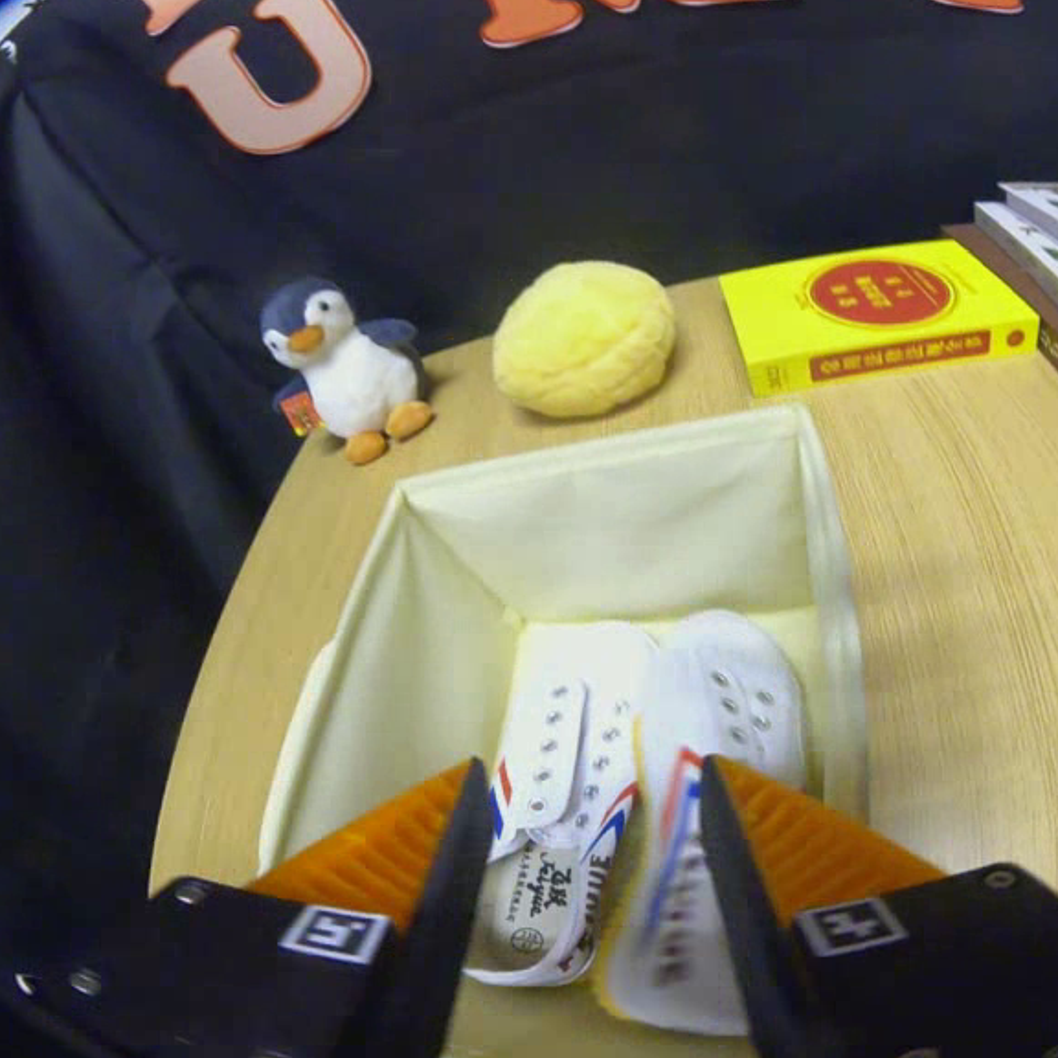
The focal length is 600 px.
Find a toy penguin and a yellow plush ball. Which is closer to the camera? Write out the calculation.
Toy penguin: at (355, 357), depth: about 58.0 cm
Yellow plush ball: at (583, 342), depth: about 46.4 cm
Comparison: 46.4 < 58.0
Answer: yellow plush ball
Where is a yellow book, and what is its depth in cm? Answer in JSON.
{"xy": [902, 305], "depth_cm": 44.6}
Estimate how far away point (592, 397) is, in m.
0.498
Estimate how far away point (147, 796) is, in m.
0.655
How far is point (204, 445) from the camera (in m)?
0.880
